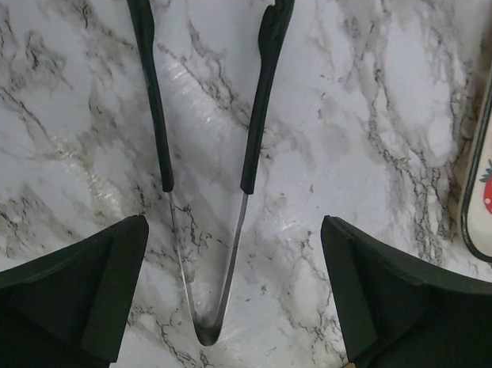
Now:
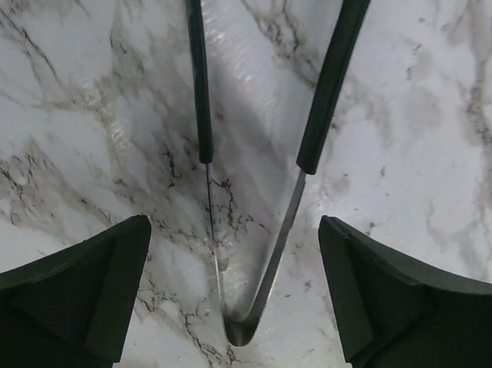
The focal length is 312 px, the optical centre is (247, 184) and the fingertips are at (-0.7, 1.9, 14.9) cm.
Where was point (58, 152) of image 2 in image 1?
[47, 193]
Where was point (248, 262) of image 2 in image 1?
[211, 273]
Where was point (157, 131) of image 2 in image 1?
[128, 171]
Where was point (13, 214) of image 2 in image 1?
[9, 249]
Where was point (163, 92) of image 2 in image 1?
[131, 140]
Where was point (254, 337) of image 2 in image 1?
[222, 340]
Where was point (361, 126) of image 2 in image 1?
[289, 155]
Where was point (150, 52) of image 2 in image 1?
[120, 111]
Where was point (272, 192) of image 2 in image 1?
[225, 212]
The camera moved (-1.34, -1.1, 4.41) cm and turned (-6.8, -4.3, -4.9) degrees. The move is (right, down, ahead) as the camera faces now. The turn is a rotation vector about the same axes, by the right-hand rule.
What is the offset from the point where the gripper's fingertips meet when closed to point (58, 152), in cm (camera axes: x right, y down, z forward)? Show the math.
Same point in image 1: (47, 193)
Lens distortion: small
Corrected for the turn = (47, 193) rotated by (6.8, 4.3, 4.9) degrees = (79, 141)
Shift in x = 79 - 58 = 21 px
Pixels from centre = 79 - 247 = -168 px
Depth = (focal length · move right - pixels from centre · move ahead) / shift = (312 · (-1.34) - (-168) · 4.41) / 21 = (-418.08 - (-740.88)) / 21 = 322.8 / 21 = 15.4 cm
Right of the camera ≈ -9.5 cm
Down from the camera ≈ -1.6 cm
Offset = (right, down, depth) - fingertips = (-9.5, -1.6, 15.4) - (-0.7, 1.9, 14.9) = (-8.8, -3.5, 0.5) cm
Between the fingers? no
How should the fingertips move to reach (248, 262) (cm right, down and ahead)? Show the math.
Same point in image 1: (211, 273)
Lens distortion: small
Corrected for the turn = (211, 273) rotated by (6.8, 4.3, 4.9) degrees = (230, 231)
Shift in y = 231 - 262 = -31 px
Pixels from centre = 231 - 184 = 47 px
Depth = (focal length · move down - pixels from centre · move ahead) / shift = (312 · (-1.1) - 47 · 4.41) / (-31) = (-343.2 - 207.27) / (-31) = -550.47 / (-31) = 17.8 cm
Right of the camera = (x - centre x) · depth / focal length = (248 - 247) · 17.8 / 312 = 0.1 cm
Down from the camera = (y - centre y) · depth / focal length = (262 - 184) · 17.8 / 312 = 4.5 cm
Offset = (right, down, depth) - fingertips = (0.1, 4.5, 17.8) - (-0.7, 1.9, 14.9) = (0.8, 2.6, 2.9) cm
Between the fingers? no
